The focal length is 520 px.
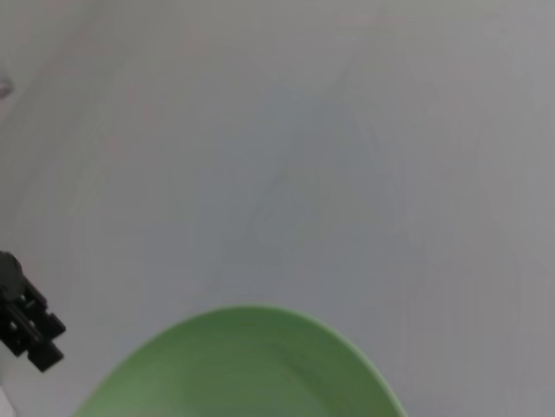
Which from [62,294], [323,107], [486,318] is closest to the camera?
[486,318]

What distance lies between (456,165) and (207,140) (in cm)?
32.6

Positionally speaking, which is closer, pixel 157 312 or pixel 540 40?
pixel 540 40

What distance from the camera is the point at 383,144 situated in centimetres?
56.6

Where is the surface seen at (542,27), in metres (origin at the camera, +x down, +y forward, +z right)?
(-0.172, 0.499, 0.244)

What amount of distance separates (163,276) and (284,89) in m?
0.291

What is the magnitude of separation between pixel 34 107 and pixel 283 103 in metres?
0.492

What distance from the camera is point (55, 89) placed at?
34.19 inches

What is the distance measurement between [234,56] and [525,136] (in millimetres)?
366

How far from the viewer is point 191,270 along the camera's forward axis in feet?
2.209

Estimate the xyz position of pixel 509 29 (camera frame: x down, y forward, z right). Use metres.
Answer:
(-0.174, 0.514, 0.219)

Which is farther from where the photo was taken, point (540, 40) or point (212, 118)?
point (212, 118)

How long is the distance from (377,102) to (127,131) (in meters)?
0.383

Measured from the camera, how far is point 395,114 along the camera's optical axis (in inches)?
22.08

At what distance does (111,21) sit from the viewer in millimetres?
815

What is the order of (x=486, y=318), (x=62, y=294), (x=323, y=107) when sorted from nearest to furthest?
1. (x=486, y=318)
2. (x=323, y=107)
3. (x=62, y=294)

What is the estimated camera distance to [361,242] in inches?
21.79

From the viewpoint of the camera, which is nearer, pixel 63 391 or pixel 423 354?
pixel 423 354

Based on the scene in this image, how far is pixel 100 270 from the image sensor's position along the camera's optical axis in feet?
2.511

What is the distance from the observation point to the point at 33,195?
2.830 ft

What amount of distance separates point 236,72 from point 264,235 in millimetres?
217

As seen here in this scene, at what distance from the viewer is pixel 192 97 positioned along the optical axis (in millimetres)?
711

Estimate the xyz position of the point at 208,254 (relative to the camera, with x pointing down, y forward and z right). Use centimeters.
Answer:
(5.7, 66.1, -9.4)
